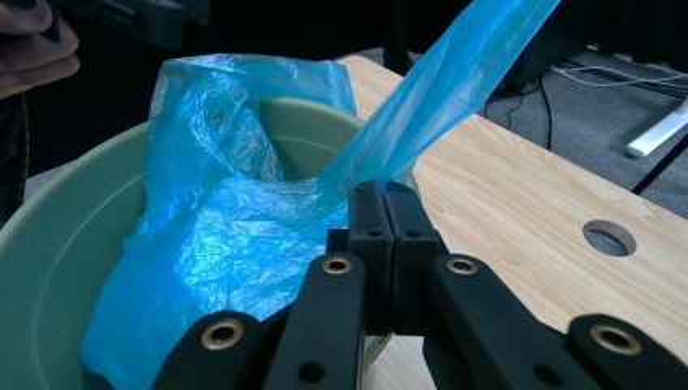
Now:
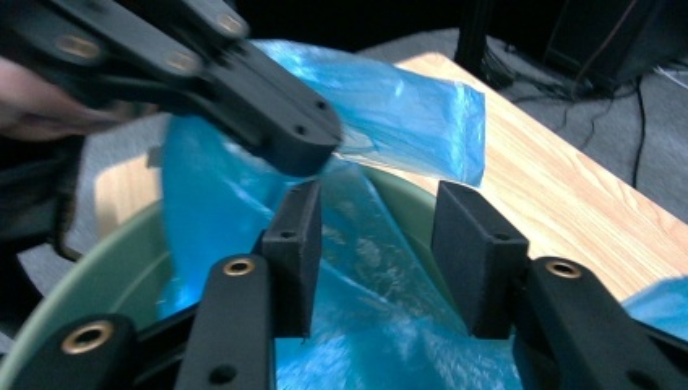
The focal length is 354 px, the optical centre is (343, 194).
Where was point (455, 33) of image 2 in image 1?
[381, 49]
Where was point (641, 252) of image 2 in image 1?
[531, 181]
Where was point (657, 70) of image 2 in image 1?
[553, 69]
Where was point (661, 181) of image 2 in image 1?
[570, 158]
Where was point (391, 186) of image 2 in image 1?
[302, 107]
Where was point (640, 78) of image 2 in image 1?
[540, 76]
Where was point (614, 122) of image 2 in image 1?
[526, 114]
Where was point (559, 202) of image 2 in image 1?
[466, 154]
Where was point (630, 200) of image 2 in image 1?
[520, 146]
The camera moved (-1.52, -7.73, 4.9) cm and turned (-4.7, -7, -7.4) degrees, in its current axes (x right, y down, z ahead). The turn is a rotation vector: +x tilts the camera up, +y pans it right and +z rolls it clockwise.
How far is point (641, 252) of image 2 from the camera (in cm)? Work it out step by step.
In image 1: (531, 181)
Lens distortion: small
Corrected for the turn = (531, 181) rotated by (4.7, 7, 7.4) degrees = (593, 179)
Parallax in y = 179 - 252 = -73 px
Pixels from centre = 179 - 194 = -15 px
Depth = (focal length * move down - pixels from centre * move ahead) / parallax = (354 * (-7.73) - (-15) * 4.9) / (-73) = (-2736.42 - (-73.5)) / (-73) = -2662.92 / (-73) = 36.5 cm
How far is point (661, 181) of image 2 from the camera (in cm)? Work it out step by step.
In image 1: (570, 158)
Lens distortion: small
Corrected for the turn = (570, 158) rotated by (4.7, 7, 7.4) degrees = (644, 159)
Parallax in y = 159 - 181 = -22 px
Pixels from centre = 159 - 194 = -35 px
Depth = (focal length * move down - pixels from centre * move ahead) / parallax = (354 * (-7.73) - (-35) * 4.9) / (-22) = (-2736.42 - (-171.5)) / (-22) = -2564.92 / (-22) = 116.6 cm
